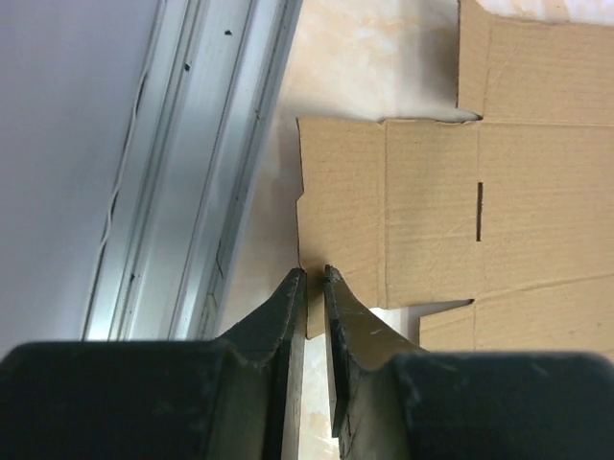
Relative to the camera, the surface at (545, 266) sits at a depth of 20.3 cm.
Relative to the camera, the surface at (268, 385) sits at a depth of 5.0 cm.
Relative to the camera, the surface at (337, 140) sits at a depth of 15.3 cm.
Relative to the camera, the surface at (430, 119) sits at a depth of 17.4 cm.
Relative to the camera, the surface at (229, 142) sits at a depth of 15.8 cm.
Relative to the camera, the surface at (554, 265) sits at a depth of 20.5 cm.
